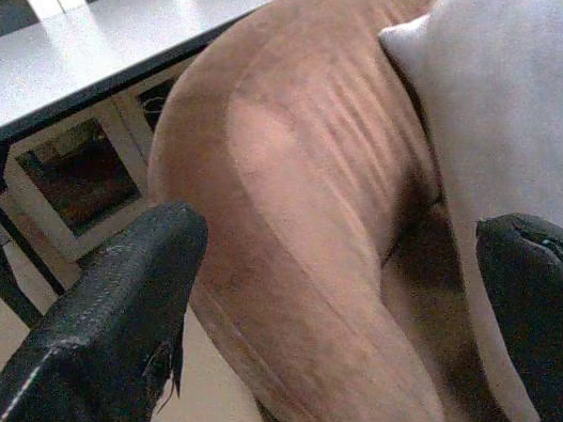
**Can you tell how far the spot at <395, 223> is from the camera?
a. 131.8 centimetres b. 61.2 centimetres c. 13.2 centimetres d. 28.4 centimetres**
b

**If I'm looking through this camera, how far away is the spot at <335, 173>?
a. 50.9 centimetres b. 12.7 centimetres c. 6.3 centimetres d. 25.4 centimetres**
a

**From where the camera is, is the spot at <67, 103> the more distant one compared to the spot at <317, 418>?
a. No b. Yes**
b

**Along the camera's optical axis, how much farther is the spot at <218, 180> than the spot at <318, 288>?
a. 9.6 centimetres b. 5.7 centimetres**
b

